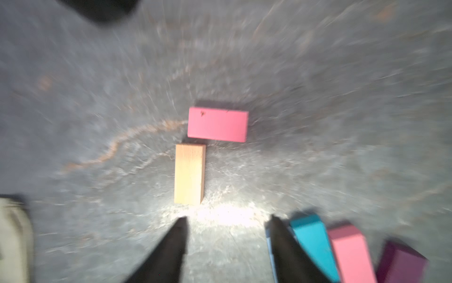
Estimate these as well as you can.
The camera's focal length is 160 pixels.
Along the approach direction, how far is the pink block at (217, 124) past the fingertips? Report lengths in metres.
0.087 m
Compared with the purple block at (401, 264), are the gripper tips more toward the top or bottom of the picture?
top
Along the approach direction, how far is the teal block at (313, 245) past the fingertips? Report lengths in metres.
0.037 m
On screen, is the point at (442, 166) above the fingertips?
yes
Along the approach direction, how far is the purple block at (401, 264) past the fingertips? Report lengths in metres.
0.025 m
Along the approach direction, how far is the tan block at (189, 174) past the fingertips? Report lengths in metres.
0.071 m
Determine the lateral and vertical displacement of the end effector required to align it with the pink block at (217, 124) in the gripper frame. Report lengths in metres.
0.010 m to the left, 0.027 m up
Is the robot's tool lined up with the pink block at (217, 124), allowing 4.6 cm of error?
yes
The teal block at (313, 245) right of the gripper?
yes
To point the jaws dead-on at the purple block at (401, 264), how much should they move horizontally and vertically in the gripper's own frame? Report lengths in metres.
0.169 m to the right, 0.083 m down
